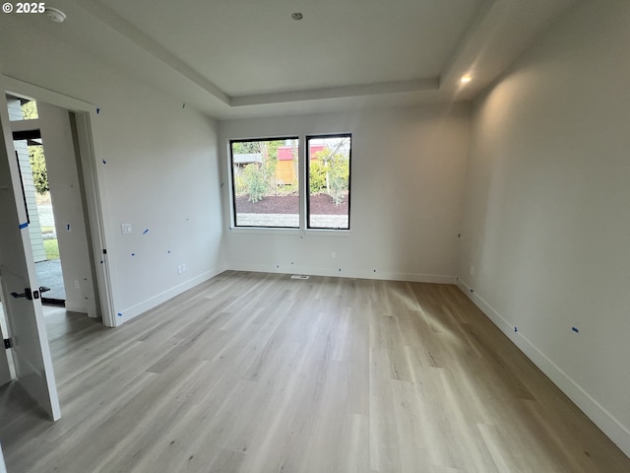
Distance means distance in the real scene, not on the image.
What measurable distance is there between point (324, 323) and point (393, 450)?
1.57 metres

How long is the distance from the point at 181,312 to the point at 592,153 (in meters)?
4.20

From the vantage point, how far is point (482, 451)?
58.0 inches

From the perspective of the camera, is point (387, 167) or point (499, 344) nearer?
point (499, 344)

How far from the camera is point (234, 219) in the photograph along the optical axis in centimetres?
509

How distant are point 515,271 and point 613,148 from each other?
1.37 m

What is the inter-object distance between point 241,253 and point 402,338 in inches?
136

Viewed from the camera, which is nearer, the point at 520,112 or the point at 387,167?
the point at 520,112

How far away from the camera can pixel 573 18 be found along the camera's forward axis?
190 centimetres

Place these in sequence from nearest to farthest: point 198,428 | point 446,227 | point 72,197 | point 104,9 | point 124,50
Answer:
point 198,428, point 104,9, point 124,50, point 72,197, point 446,227

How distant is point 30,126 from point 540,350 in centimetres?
581

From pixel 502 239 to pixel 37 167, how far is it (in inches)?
329

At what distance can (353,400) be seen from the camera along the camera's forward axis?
1.87 metres

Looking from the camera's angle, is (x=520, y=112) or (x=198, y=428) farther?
(x=520, y=112)

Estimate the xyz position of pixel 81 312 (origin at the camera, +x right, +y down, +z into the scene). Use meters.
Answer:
(-2.96, 0.96, 3.24)

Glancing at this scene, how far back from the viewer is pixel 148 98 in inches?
126

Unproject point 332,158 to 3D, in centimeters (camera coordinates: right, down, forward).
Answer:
(30, -138, 450)

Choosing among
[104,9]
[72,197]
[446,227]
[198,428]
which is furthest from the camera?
[446,227]

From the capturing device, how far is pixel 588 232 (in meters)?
1.77

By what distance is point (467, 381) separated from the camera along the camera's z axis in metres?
2.04

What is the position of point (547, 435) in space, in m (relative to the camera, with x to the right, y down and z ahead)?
(1.44, 1.22, 1.58)

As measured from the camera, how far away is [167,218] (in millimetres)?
3629

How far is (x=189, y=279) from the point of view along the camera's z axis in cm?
412
